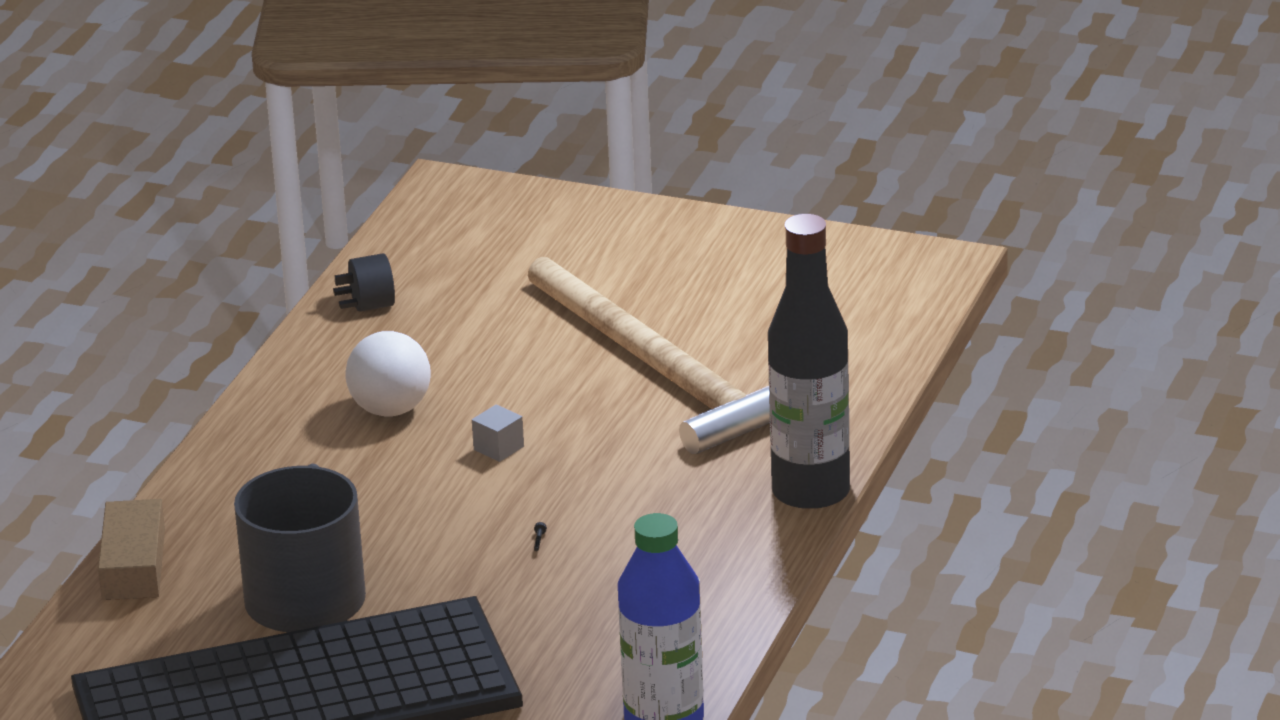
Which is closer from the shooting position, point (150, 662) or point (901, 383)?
point (150, 662)

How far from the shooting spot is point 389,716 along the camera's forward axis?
3.100m

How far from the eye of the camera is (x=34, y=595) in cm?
483.3

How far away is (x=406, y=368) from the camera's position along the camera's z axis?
342.5 cm

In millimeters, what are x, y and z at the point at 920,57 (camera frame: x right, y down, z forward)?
(371, -400, 5829)

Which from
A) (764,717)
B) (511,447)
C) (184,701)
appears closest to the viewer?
(184,701)

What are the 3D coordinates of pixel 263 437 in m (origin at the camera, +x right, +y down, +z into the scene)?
(-0.294, 0.061, 3.444)

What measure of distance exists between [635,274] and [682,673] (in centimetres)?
64.2

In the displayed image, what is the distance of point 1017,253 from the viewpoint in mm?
5384

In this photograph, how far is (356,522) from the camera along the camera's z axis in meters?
3.207

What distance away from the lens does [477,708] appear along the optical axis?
3114mm

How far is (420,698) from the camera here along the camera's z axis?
311.2 cm

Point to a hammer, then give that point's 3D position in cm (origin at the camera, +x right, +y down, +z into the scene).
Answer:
(662, 357), at (1.8, -0.2, 348.3)

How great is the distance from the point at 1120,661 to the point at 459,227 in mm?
1225

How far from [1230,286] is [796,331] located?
2.129 meters

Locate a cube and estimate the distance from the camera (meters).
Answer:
[497, 433], 3.388 meters

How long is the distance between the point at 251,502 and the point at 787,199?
2351 millimetres

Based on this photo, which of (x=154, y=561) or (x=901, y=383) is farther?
(x=901, y=383)

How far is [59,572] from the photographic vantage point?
4869 millimetres
